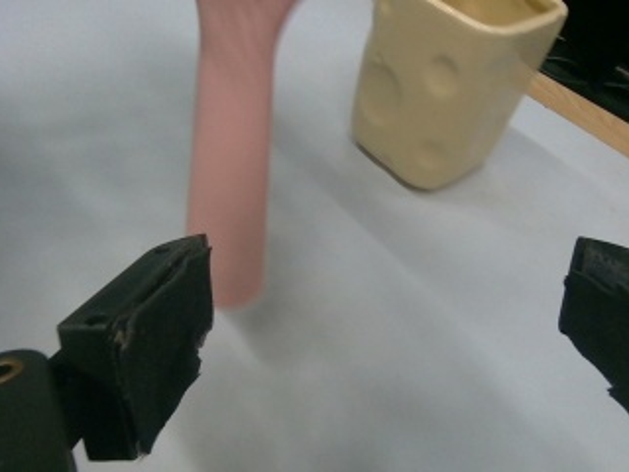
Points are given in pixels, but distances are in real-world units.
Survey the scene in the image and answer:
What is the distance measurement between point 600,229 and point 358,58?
23.8cm

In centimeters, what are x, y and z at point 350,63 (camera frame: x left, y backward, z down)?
(-3.2, -36.6, -14.8)

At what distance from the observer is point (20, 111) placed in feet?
0.927

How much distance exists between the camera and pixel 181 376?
8.1 centimetres

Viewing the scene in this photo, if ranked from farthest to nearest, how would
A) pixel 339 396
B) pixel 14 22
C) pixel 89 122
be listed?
pixel 14 22
pixel 89 122
pixel 339 396

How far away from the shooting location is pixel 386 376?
197 mm

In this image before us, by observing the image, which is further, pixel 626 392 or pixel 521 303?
pixel 521 303

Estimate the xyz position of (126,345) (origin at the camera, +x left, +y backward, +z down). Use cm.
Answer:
(2.7, -6.4, 1.6)

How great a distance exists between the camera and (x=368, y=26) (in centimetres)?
41.5

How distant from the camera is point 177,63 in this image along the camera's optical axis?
13.23 inches

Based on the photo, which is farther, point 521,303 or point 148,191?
point 148,191

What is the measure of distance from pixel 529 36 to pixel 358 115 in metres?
0.107

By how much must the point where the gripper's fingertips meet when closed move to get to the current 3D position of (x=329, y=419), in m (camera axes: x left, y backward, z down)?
(0.010, -0.071, 0.072)

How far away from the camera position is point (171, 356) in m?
0.078

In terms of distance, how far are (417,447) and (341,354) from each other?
0.169 ft

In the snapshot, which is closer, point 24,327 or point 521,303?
point 24,327

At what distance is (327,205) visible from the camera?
260 millimetres

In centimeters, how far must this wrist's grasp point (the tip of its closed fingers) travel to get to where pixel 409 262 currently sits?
13.4

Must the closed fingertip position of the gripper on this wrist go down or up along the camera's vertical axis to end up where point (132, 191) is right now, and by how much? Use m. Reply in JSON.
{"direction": "up", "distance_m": 0.032}

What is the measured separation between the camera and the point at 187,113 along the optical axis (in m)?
0.300

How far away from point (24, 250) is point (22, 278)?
1.6cm

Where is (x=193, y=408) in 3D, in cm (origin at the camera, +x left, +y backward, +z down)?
(5.0, -18.1, 7.2)

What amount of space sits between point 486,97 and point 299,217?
12.1 cm

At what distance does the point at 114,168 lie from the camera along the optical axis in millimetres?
261

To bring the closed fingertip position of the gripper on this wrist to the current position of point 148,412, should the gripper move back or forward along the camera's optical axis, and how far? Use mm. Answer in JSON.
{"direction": "back", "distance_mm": 41}

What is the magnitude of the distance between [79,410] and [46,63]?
0.330 m

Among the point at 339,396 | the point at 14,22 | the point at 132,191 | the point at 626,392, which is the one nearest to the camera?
the point at 626,392
